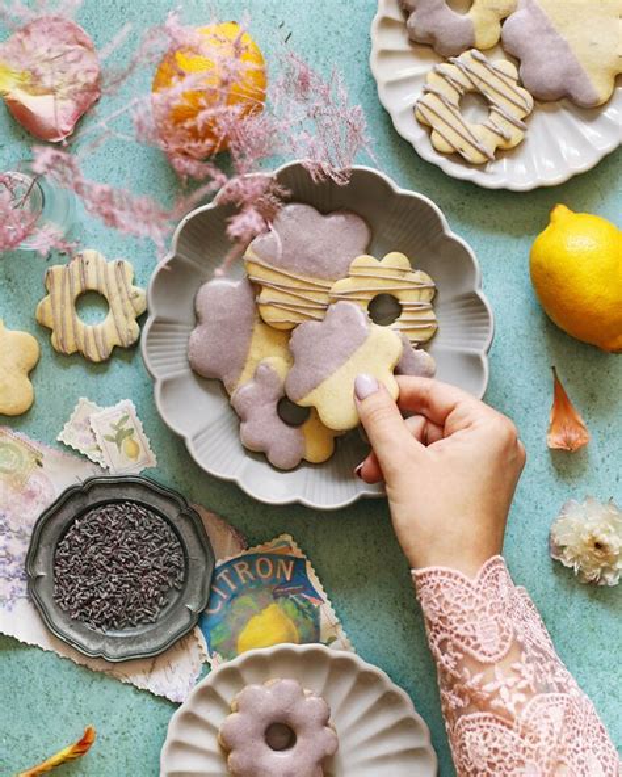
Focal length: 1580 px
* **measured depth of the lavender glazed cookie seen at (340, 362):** 80 centimeters
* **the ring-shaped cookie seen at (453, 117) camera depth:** 83 centimeters
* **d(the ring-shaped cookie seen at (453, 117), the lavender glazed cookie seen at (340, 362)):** 15 centimeters
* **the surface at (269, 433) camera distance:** 82 centimeters
